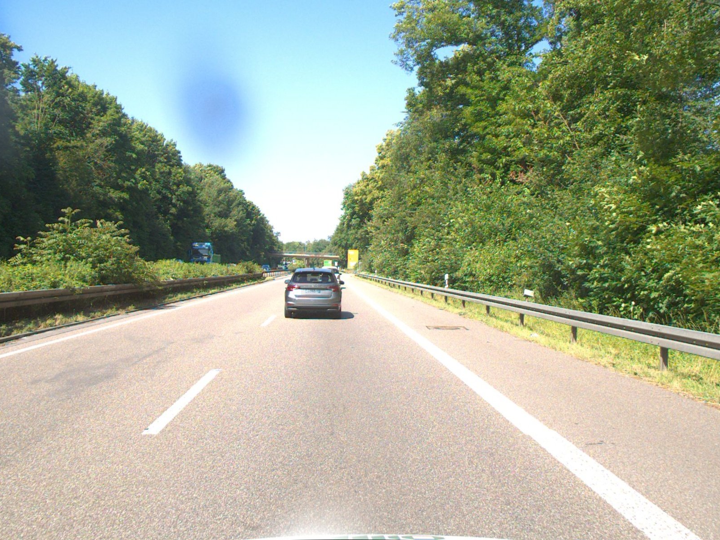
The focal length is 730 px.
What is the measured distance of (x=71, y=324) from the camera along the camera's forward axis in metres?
17.6

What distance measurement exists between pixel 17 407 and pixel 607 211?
12826 millimetres

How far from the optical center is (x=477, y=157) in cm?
4291

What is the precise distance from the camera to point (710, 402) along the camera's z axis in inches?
340

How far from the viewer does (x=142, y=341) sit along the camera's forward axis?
47.3 ft

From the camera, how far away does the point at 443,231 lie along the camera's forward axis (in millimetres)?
39349

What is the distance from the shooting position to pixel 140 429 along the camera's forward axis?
266 inches

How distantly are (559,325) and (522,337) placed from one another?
6.04ft

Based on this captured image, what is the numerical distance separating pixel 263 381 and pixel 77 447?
379 centimetres

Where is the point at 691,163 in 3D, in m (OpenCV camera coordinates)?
(6.68, -2.04, 14.73)

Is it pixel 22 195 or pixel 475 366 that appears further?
pixel 22 195

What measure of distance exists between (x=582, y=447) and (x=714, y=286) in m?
7.48

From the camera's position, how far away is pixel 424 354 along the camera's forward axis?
42.8 feet

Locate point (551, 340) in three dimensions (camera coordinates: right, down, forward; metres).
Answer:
(3.97, 1.40, 15.12)

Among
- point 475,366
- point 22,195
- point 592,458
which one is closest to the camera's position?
point 592,458

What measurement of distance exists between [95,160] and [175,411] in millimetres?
75274

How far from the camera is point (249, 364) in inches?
445

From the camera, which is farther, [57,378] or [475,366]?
[475,366]

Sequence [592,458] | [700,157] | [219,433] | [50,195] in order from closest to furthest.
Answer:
[592,458], [219,433], [700,157], [50,195]

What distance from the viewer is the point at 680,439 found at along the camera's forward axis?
6.68 metres

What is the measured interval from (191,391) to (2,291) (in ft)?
29.4

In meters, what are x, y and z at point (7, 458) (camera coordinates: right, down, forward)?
(-2.78, 1.42, 5.69)

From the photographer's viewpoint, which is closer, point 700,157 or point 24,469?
point 24,469
